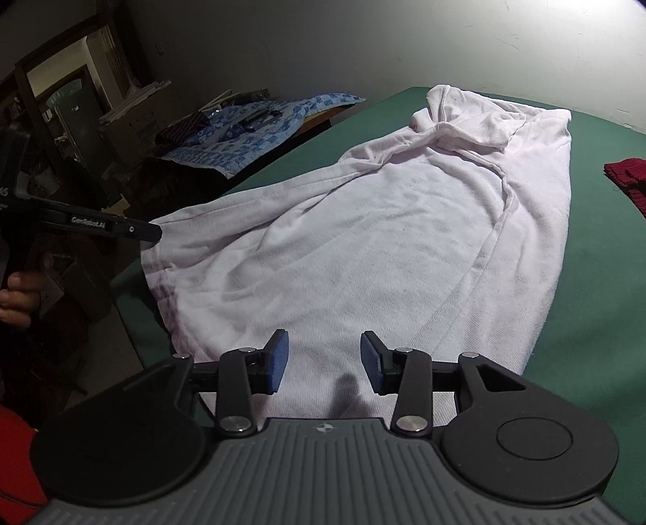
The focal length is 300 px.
[INFO] lens-to-pixel (504,340) distance: 0.150 m
[INFO] estimated depth of pixel (127,388): 0.062 m
[INFO] camera-to-pixel (128,104) distance: 1.001 m
[INFO] depth at pixel (362,193): 0.313 m
[INFO] measured depth of pixel (386,191): 0.307 m
